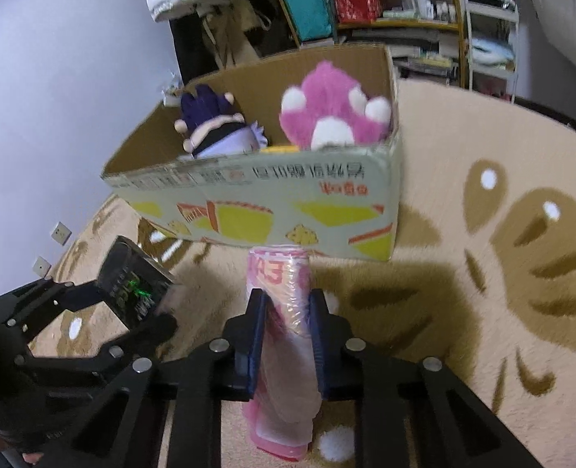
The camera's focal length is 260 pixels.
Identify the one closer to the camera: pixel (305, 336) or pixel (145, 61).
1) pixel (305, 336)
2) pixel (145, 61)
1) pixel (305, 336)
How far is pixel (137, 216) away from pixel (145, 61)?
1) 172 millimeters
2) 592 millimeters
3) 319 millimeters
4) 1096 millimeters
4) 1096 millimeters
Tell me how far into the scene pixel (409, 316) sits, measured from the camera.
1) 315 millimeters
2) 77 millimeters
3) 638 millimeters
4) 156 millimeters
4) 156 millimeters
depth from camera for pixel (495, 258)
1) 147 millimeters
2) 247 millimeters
1) 147 millimeters
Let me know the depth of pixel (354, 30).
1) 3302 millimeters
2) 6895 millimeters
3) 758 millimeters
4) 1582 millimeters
3) 758 millimeters
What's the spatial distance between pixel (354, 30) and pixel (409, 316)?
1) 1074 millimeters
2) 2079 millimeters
1) 1074 millimeters
